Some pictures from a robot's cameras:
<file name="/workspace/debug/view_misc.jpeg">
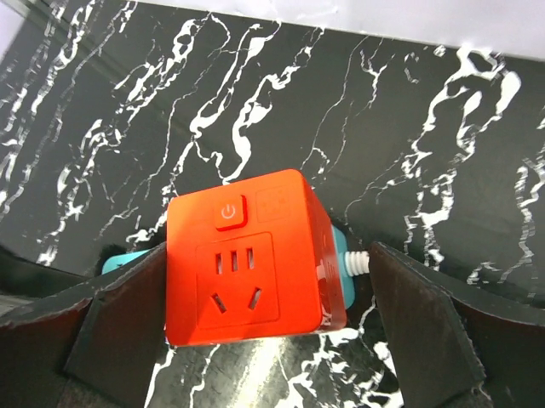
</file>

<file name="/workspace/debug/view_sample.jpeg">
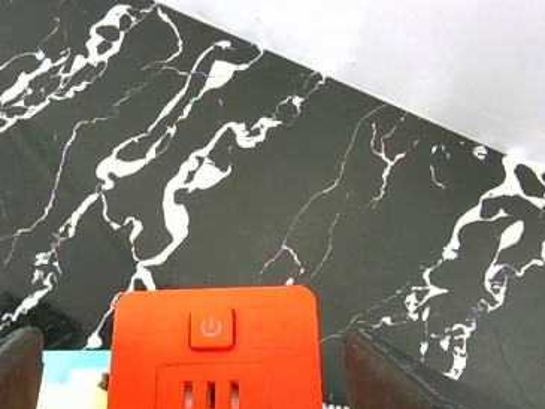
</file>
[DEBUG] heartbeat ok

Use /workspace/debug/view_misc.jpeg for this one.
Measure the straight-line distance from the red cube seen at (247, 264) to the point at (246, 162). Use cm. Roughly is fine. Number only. 14
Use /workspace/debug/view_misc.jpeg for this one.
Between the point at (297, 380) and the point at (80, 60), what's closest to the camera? point at (297, 380)
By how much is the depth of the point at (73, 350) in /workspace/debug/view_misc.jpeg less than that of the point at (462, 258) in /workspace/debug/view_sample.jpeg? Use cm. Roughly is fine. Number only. 19
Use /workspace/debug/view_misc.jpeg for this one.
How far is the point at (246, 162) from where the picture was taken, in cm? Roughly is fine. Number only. 24
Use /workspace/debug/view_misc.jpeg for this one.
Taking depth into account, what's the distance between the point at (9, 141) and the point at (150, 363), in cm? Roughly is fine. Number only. 36
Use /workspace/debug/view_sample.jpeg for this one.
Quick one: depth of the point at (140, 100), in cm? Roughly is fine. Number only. 32
